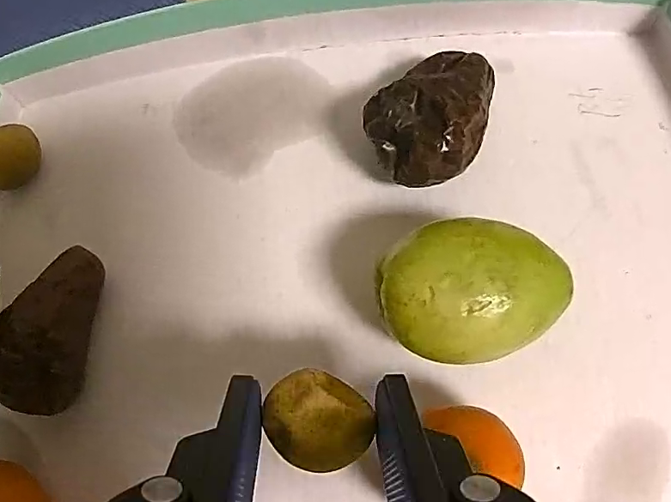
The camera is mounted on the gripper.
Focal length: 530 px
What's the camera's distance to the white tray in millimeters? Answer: Looks like 180 millimeters.
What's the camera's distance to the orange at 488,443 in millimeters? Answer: Looks like 114 millimeters.
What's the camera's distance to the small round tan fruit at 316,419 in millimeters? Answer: Looks like 109 millimeters.
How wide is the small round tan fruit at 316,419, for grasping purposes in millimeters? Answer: Roughly 25 millimeters.
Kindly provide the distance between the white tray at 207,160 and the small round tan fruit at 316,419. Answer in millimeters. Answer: Roughly 106 millimeters.
